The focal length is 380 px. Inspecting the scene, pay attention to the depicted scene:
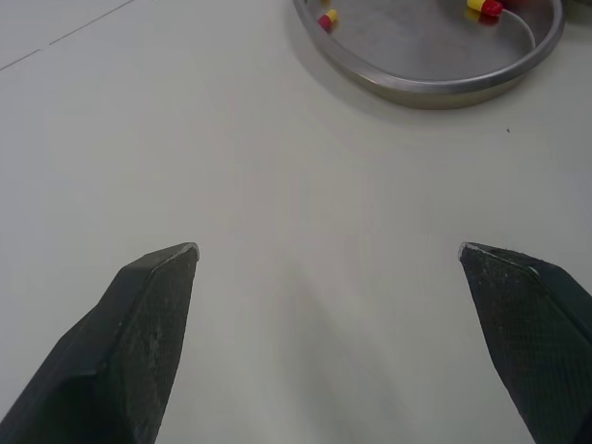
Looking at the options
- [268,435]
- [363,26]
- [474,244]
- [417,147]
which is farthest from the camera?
[363,26]

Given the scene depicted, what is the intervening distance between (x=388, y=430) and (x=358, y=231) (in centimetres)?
8.6

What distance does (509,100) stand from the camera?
20.4 centimetres

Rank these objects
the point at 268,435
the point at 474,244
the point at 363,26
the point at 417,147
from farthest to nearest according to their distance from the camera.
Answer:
the point at 363,26 → the point at 417,147 → the point at 268,435 → the point at 474,244

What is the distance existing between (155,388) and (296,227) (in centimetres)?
13.0

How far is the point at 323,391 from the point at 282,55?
0.20 m

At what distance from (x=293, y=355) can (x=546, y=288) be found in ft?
0.39

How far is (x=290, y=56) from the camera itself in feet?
0.81

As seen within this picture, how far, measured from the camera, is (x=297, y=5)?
240 millimetres

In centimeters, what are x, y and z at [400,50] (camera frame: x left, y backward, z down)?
(-6.4, -23.1, -10.5)

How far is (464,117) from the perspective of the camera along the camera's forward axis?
0.669 feet

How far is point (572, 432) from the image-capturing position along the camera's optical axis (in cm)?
6.1

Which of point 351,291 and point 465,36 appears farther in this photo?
point 465,36

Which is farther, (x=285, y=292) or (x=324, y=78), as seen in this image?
(x=324, y=78)

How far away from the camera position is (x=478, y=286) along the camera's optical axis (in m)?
0.09

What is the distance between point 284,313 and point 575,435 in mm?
126

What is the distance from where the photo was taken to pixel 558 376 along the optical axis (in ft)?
0.21

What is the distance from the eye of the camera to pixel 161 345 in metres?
0.07

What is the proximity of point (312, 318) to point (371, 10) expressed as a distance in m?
0.20

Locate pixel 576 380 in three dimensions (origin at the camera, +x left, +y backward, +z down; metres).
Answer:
(-0.045, -0.060, 0.025)

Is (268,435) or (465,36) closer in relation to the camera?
(268,435)

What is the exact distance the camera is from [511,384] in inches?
3.07

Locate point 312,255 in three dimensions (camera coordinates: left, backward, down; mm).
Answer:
(-9, -186, 16)
